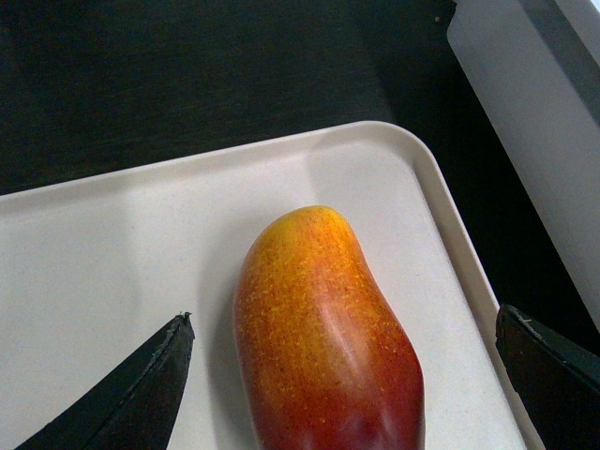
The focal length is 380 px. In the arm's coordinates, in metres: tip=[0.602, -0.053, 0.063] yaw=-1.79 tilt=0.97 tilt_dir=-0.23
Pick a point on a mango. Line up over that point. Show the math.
Mango: pixel (327, 347)
Where the gripper would land: (337, 331)
Gap right in the picture ≈ -0.003 m
Gap up in the picture ≈ -0.005 m
Picture right, in the arm's axes = (cos(yaw), sin(yaw)) = (cos(-1.79), sin(-1.79)) = (-0.217, -0.976)
Picture up, in the arm's axes = (-sin(yaw), cos(yaw)) = (0.976, -0.217)
Move = gap right × picture right + gap up × picture up = -0.003 × (-0.217, -0.976) + (-0.005) × (0.976, -0.217) = (-0.004, 0.004) m
New position = tip + move = (0.602, -0.053) + (-0.004, 0.004) = (0.598, -0.049) m
Length of the move = √((-0.004)² + 0.004²) = 0.006 m
Already lined up (within 0.02 m)? 0.006 < 0.02, so yes
